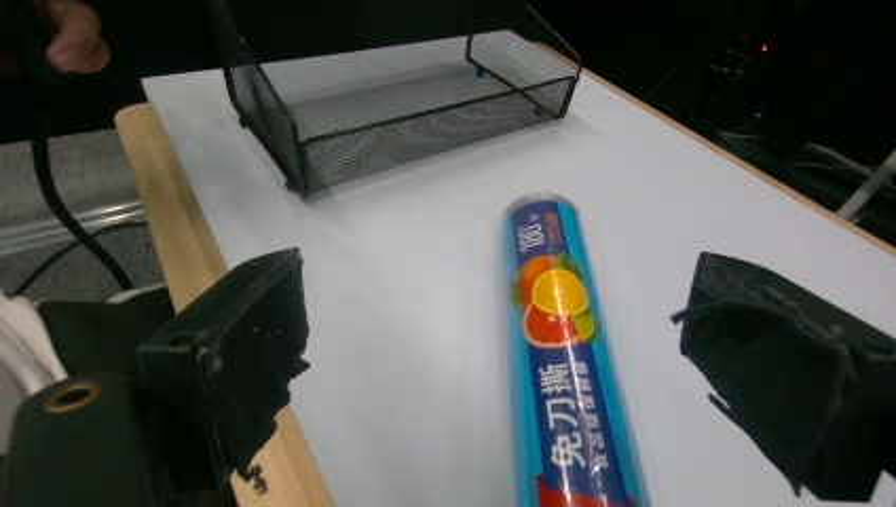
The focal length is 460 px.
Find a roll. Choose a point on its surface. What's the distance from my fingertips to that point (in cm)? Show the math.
Where the fingertips would meet: pixel (483, 288), depth ≈ 11.2 cm
Roll: pixel (561, 349), depth ≈ 23.1 cm
Ahead = object depth - fingertip depth = 23.1 - 11.2 = 11.9 cm
Right of the fingertips ≈ 4.9 cm
Down from the fingertips ≈ 4.0 cm
Total distance = √(ahead² + right² + down²) = √(11.9² + 4.9² + 4.0²) = 13.5 cm
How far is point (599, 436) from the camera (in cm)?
19.9
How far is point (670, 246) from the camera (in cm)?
38.7
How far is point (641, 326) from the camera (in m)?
0.32
